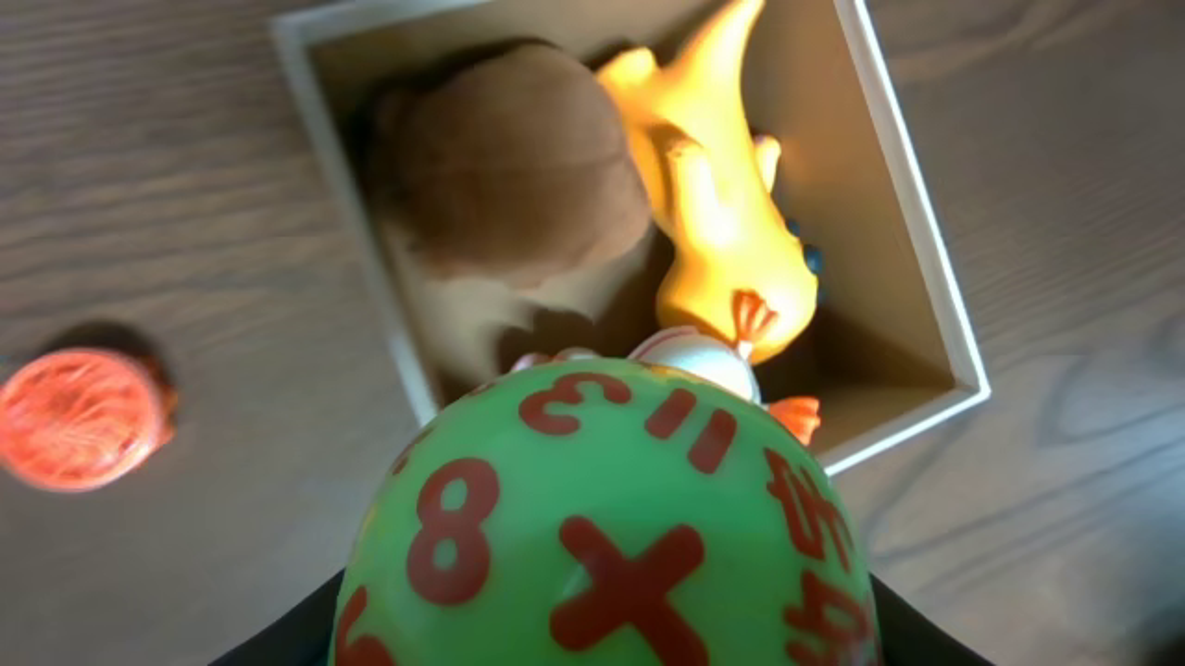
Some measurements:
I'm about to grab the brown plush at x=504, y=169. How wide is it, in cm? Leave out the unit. 8.4
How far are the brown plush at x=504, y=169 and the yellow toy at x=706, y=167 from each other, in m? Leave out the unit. 0.076
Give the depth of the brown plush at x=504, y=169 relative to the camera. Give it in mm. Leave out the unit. 201
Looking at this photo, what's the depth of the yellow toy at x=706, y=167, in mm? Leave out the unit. 224
